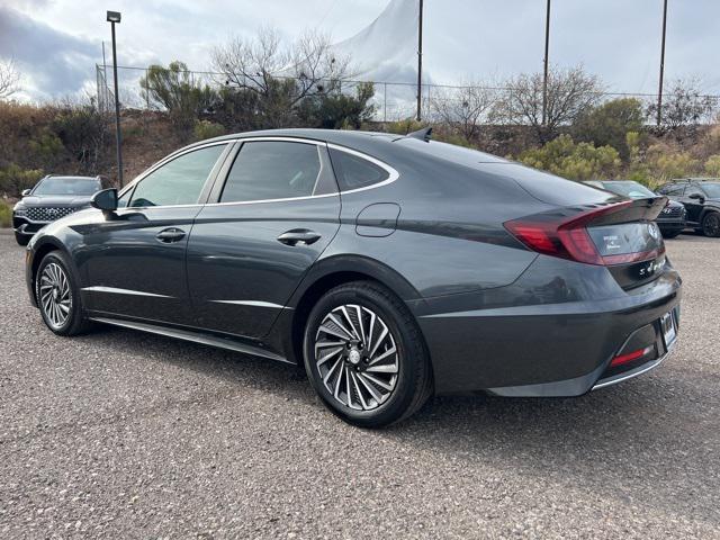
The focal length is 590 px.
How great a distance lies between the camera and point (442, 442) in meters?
2.94

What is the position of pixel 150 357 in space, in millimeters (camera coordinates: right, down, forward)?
(-1511, 628, 4266)

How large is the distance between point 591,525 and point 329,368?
4.83ft

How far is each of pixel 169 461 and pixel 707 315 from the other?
514cm

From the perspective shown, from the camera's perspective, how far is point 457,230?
2766 millimetres

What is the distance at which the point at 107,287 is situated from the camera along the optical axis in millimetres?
4336

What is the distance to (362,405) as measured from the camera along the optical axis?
10.0ft

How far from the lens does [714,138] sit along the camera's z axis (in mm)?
29297

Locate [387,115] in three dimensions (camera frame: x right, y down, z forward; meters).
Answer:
(1.38, -7.77, 29.77)

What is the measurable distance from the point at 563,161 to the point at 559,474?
23.7 metres

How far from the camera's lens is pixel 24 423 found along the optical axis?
3139mm

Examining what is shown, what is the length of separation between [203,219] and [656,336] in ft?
8.64

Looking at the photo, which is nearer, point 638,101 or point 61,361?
point 61,361

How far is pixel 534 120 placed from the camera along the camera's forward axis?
29.8 m

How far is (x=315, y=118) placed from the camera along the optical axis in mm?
27312

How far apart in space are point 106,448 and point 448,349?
171 cm

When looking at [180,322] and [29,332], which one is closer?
[180,322]

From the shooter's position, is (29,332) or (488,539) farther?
(29,332)

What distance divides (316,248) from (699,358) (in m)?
3.01

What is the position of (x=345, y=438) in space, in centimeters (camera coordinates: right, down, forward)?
(-7, 85, 298)

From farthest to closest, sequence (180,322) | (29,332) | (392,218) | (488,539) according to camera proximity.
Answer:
(29,332), (180,322), (392,218), (488,539)

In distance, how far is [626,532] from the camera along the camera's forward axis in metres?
2.20

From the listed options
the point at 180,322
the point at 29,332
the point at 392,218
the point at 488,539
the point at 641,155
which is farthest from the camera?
the point at 641,155
